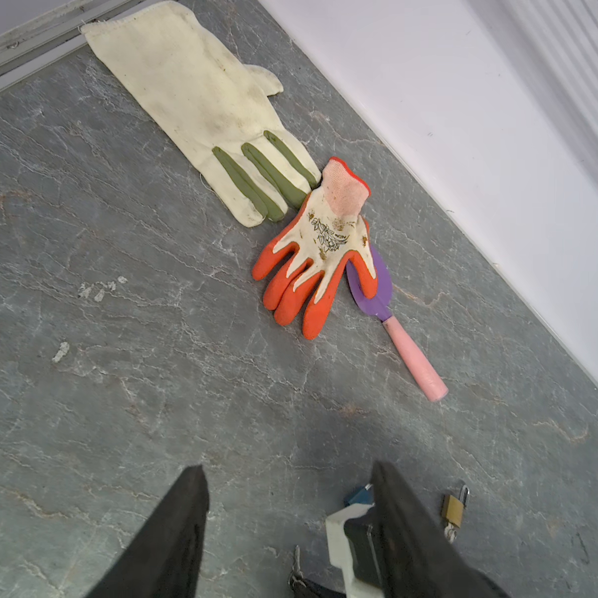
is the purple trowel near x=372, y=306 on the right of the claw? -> yes
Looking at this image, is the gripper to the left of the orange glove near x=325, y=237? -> yes
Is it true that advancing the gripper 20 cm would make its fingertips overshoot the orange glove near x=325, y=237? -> no
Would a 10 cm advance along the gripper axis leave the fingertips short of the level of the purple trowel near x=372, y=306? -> yes
